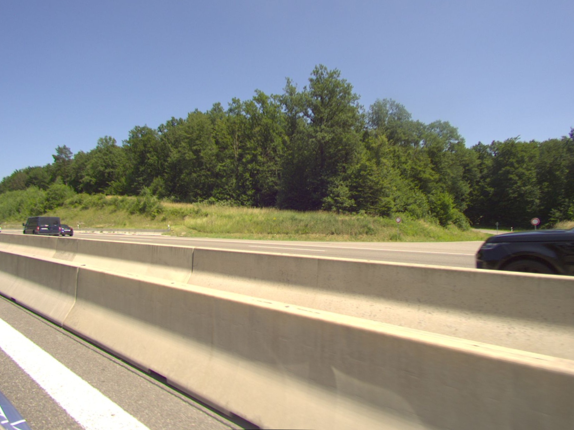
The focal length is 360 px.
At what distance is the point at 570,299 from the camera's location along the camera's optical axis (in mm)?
3334

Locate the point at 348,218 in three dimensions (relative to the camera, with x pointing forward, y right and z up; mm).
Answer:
(44318, 7530, -423)

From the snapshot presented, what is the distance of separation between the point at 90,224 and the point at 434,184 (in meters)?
66.3

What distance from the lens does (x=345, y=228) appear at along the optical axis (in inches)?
1567

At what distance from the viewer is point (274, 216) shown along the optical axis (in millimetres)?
44206

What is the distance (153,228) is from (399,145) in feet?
146

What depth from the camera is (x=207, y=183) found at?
2794 inches

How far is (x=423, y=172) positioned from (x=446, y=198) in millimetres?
5632

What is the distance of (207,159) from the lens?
7250cm

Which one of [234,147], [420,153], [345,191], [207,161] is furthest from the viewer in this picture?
[234,147]

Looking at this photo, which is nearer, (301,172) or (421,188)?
(301,172)

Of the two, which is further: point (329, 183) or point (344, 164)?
point (344, 164)

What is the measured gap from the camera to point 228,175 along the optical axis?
68.8 m

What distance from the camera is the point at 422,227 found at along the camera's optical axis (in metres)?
46.2

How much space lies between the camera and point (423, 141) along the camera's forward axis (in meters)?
71.8

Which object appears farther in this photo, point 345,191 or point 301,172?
point 301,172

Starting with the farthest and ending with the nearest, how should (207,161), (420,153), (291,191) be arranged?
(207,161)
(420,153)
(291,191)

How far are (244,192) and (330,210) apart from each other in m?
18.9

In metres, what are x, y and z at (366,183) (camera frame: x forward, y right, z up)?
(47.04, 10.27, 3.97)

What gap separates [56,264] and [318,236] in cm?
2975

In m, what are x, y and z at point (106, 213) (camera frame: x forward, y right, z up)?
(75.98, -39.20, 0.46)

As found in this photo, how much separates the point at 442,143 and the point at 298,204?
32.5m

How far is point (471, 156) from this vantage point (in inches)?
2871
